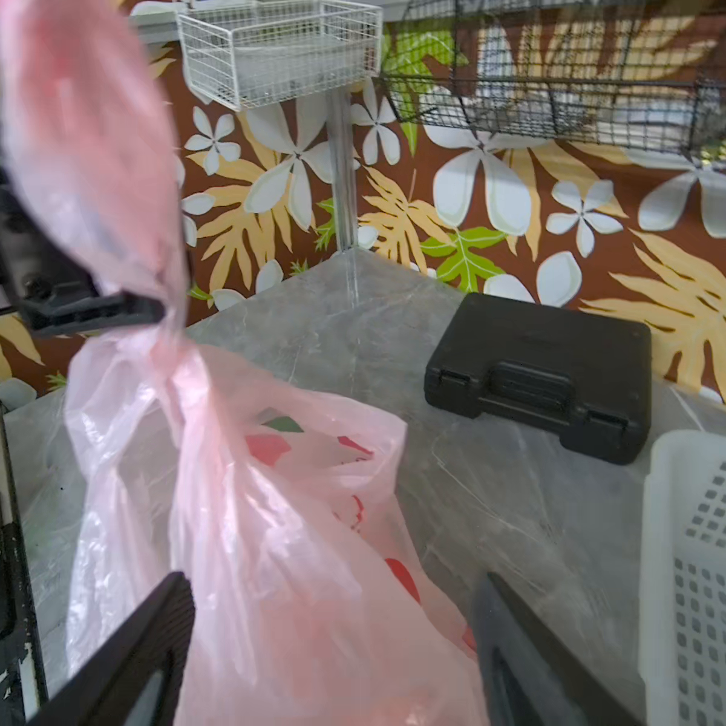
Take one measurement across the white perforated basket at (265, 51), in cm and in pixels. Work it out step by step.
Actual size ≈ 29.5 cm
Edges: (183, 55), (379, 55)
Apparent size = 379 - 183 = 196 px
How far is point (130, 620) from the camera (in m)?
0.075
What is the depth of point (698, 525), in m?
0.352
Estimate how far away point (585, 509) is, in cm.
40.9
